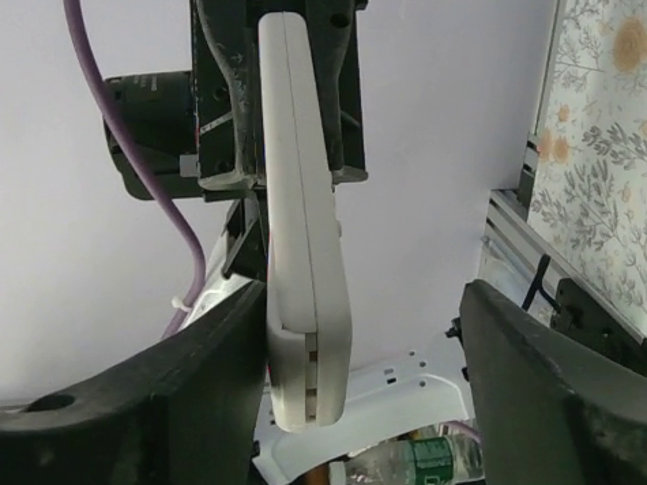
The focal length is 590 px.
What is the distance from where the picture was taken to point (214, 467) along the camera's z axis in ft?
0.335

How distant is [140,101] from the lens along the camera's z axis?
0.322 meters

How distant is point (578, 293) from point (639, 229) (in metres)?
0.106

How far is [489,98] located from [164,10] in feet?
1.303

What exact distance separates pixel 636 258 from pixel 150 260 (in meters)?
0.557

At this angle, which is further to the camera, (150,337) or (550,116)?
(150,337)

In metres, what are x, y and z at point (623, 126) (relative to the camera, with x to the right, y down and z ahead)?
(0.267, -0.104, 0.500)

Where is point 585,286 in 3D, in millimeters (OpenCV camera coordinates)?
(262, 45, 573)

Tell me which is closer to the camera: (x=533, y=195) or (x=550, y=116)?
(x=550, y=116)

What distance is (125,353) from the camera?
82.1 cm

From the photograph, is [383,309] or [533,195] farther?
[383,309]

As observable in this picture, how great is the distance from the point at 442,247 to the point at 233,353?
28.82 inches

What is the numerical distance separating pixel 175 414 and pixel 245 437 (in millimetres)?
47

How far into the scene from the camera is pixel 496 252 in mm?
781

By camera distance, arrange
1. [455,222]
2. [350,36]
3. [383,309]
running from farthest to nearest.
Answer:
[383,309] > [455,222] > [350,36]

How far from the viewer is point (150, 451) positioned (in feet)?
0.244

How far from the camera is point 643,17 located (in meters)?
0.465

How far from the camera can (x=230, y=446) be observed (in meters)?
0.112

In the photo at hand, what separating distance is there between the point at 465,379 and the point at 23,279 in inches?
21.92

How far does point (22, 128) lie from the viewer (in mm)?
665

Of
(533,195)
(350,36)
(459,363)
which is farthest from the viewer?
(533,195)

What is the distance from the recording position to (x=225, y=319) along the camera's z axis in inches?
4.54

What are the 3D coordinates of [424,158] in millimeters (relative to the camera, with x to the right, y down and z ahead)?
(132, -109, 755)
